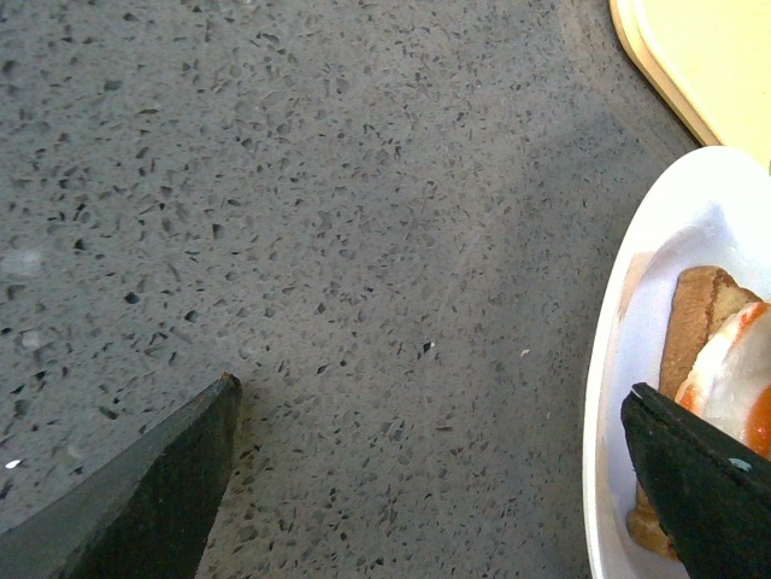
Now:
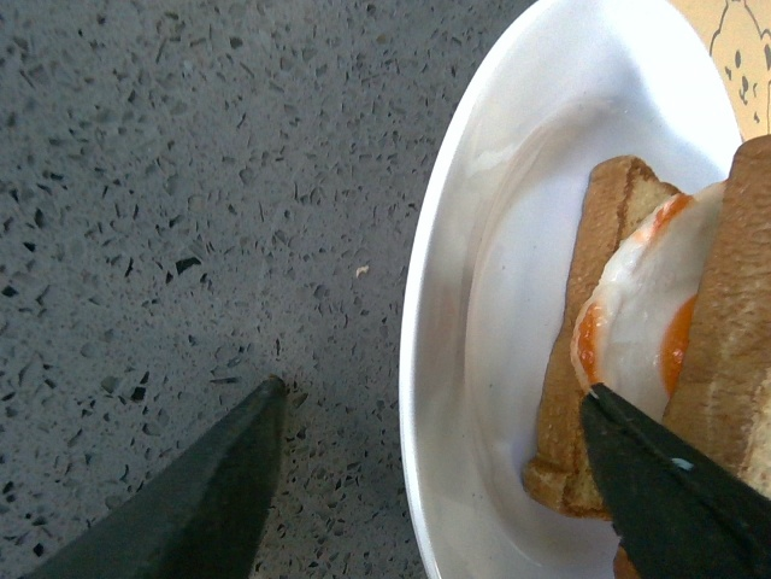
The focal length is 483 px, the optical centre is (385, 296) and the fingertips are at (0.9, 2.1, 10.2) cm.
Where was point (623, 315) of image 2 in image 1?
[714, 396]
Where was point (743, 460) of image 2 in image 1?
out of view
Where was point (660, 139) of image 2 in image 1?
[740, 254]
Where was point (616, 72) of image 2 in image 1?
[713, 206]
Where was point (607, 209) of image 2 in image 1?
[696, 308]
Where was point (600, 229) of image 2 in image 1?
[690, 324]
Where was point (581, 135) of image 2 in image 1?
[678, 249]
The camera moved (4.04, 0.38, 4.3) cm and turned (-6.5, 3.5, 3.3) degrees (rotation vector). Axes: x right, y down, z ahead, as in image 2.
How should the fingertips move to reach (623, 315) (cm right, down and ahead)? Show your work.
In image 1: (714, 396)
Lens distortion: too large to triangulate
Depth ≈ 13.6 cm
Right of the camera = (x - centre x) · depth / focal length = (623 - 385) · 13.6 / 483 = 6.7 cm
Down from the camera = (y - centre y) · depth / focal length = (315 - 296) · 13.6 / 483 = 0.5 cm
Offset = (right, down, depth) - fingertips = (6.7, 0.5, 13.6) - (0.9, 2.1, 10.2) = (5.8, -1.6, 3.4) cm
Between the fingers? no
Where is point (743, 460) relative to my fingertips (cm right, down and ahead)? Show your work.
In image 1: out of view, so can't triangulate
Depth ≈ 10.4 cm
Right of the camera = (x - centre x) · depth / focal length = (743 - 385) · 10.4 / 483 = 7.7 cm
Down from the camera = (y - centre y) · depth / focal length = (460 - 296) · 10.4 / 483 = 3.5 cm
Offset = (right, down, depth) - fingertips = (7.7, 3.5, 10.4) - (0.9, 2.1, 10.2) = (6.8, 1.4, 0.2) cm
Between the fingers? no
